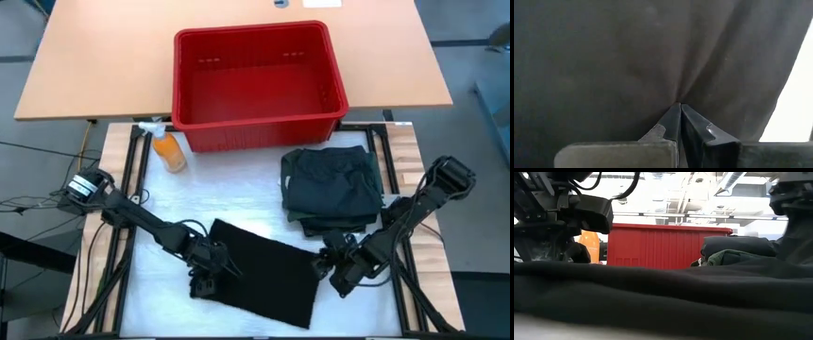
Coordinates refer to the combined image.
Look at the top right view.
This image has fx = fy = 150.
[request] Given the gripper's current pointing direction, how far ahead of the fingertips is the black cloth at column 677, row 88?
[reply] 1.4 cm
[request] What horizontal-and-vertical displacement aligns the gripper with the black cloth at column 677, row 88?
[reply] left 0.0 cm / up 1.2 cm
